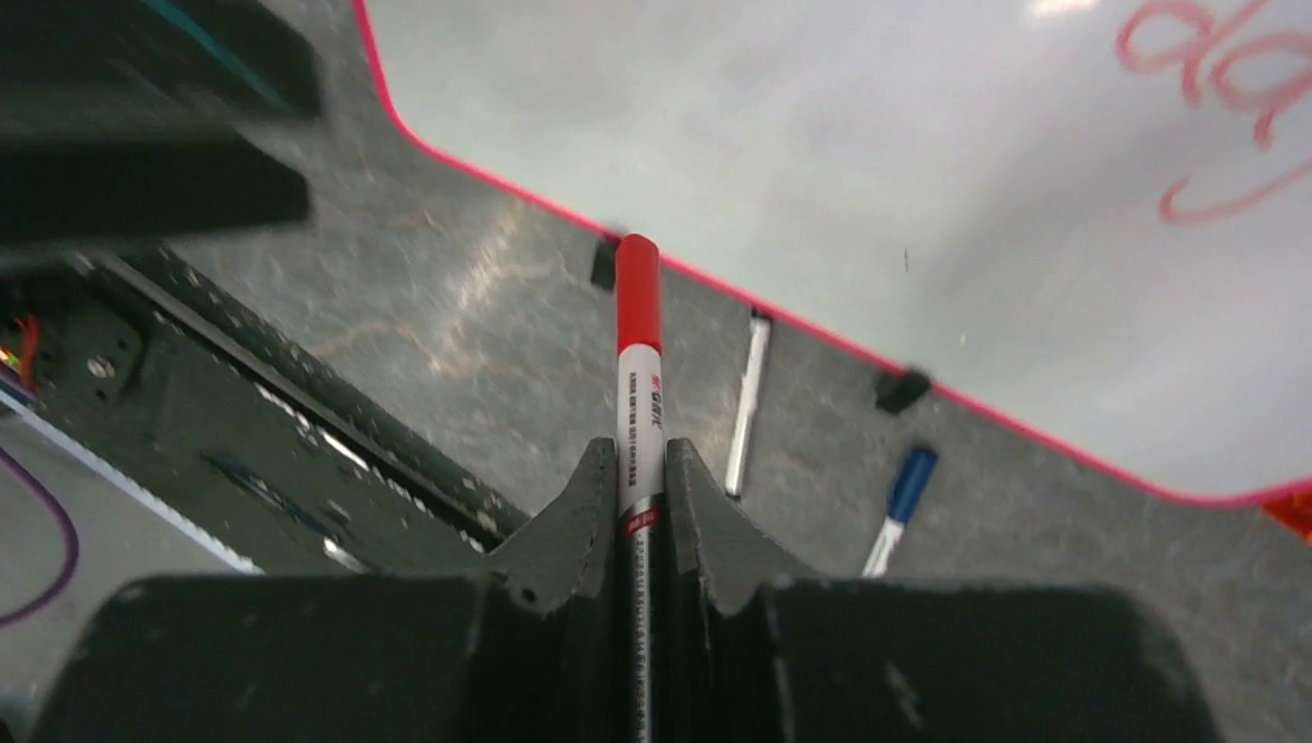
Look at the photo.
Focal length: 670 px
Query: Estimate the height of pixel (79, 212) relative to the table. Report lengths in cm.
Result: 24.4 centimetres
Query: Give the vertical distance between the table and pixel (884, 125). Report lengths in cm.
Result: 10.9 centimetres
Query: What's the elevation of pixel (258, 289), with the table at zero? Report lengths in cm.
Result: 0.0 centimetres
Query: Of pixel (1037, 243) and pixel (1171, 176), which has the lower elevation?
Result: Pixel (1037, 243)
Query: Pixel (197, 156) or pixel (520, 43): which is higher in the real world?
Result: Pixel (197, 156)
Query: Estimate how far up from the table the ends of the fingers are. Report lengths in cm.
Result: 20.0 centimetres
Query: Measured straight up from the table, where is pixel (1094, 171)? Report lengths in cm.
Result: 12.2 centimetres
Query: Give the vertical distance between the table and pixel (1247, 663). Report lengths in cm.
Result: 0.0 centimetres
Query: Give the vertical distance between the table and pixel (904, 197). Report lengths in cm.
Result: 9.3 centimetres
